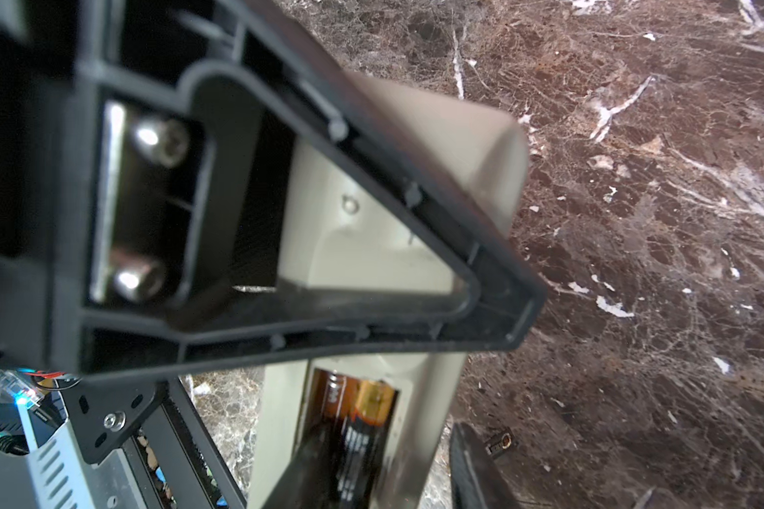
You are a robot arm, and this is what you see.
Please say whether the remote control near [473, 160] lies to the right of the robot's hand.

Yep

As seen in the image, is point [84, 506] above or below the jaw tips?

Below

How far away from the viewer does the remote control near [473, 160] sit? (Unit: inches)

2.4 inches

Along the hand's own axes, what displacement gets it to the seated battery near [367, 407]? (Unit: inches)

Left 0.2 inches, then up 0.8 inches, then back 0.2 inches

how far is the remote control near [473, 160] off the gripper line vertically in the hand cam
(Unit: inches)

Up 2.9 inches

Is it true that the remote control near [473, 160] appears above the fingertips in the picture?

Yep

